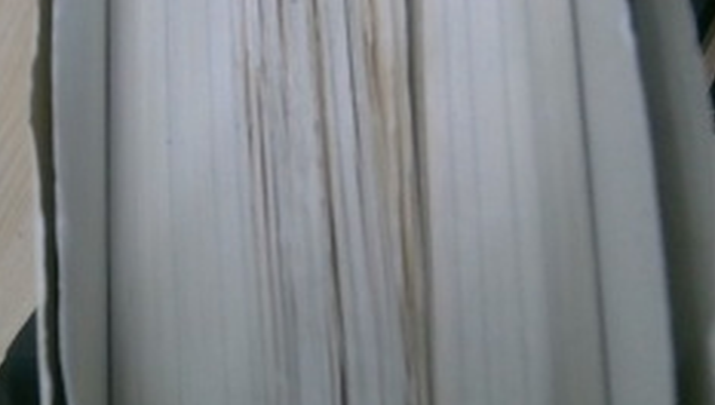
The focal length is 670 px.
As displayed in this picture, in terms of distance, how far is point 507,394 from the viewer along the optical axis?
6.6 centimetres

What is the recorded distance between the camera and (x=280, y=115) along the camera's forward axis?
6.9 centimetres

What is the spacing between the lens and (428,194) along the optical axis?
68mm

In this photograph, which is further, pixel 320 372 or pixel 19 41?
pixel 19 41

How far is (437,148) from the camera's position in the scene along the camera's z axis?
6.9 cm

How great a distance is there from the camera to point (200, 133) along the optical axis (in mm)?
69

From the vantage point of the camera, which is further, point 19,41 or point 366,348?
point 19,41

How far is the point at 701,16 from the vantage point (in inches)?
9.00

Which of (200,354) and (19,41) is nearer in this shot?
(200,354)

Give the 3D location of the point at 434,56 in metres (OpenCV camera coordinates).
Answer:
(0.007, -0.015, 0.070)

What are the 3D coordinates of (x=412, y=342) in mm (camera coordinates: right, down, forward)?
(5, 14, 66)

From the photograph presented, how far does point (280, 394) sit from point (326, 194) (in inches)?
0.81

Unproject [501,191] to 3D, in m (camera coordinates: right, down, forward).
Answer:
(0.014, -0.001, 0.069)

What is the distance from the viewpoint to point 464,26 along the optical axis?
0.07 m

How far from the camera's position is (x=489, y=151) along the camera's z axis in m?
0.07

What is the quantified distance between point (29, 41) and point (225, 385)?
258 mm

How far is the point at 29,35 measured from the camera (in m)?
0.27
